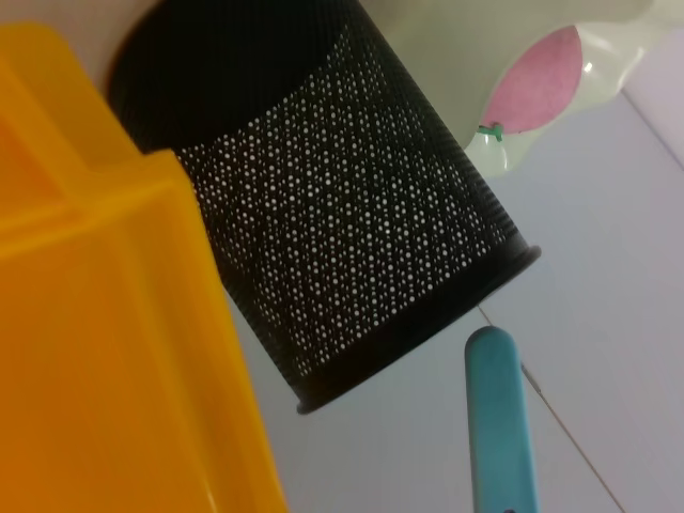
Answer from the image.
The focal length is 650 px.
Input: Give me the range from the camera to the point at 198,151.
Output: Approx. 16.4 cm
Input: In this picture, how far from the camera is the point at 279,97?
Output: Approx. 15.8 cm
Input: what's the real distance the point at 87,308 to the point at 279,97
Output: Approx. 7.9 cm
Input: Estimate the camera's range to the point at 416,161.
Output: Approx. 16.0 cm
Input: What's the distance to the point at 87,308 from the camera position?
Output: Approx. 9.8 cm
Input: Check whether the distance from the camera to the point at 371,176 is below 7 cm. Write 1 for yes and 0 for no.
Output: 0
